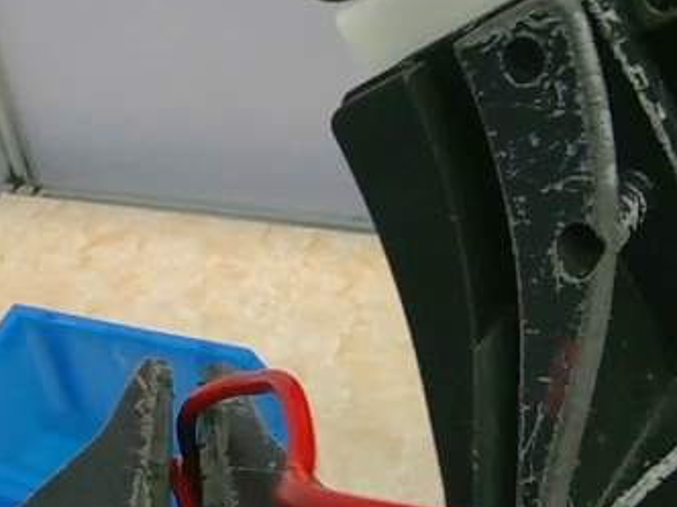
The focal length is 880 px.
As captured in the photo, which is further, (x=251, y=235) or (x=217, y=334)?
(x=251, y=235)

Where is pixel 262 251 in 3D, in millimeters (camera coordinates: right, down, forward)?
(-79, -2, 883)

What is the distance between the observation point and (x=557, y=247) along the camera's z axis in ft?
0.50

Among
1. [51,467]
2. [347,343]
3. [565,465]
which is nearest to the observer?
[565,465]

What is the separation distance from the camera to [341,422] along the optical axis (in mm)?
712

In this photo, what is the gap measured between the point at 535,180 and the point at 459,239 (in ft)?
0.06

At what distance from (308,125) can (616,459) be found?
77.6 cm

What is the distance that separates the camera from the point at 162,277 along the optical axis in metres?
0.86

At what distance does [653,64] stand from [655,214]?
2.5 centimetres

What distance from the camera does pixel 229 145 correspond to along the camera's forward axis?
3.118 feet

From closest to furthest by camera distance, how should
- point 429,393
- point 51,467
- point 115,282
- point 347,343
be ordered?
point 429,393
point 51,467
point 347,343
point 115,282

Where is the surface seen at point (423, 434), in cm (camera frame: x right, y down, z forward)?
(6.2, 14.1, 70.0)

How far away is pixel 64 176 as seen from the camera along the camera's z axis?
104.3 centimetres

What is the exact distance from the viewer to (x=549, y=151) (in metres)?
0.15

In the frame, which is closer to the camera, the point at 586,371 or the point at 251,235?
the point at 586,371

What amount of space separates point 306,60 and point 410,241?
714mm

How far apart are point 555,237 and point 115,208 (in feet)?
2.78

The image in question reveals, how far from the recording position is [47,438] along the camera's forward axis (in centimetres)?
70.2

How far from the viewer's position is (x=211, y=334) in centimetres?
79.2

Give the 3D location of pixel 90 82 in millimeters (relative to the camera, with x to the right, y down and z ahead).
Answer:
(-273, -189, 942)

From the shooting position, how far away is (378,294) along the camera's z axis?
0.82 metres

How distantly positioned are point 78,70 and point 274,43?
9.16 inches

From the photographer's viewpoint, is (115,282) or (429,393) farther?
(115,282)
